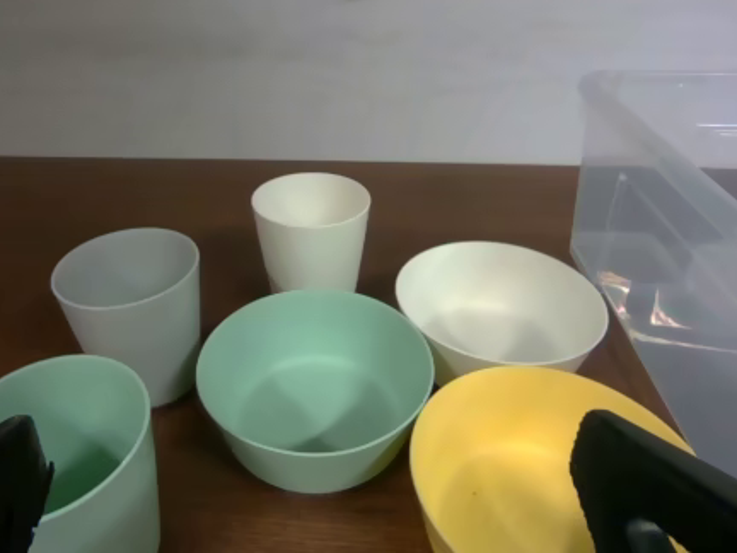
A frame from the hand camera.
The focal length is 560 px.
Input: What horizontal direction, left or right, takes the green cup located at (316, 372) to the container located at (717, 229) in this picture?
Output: Right
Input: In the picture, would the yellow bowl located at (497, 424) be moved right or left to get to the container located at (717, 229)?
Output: Right
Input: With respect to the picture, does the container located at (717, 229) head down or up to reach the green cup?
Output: Down
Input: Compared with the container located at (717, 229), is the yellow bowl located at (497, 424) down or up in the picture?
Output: Down
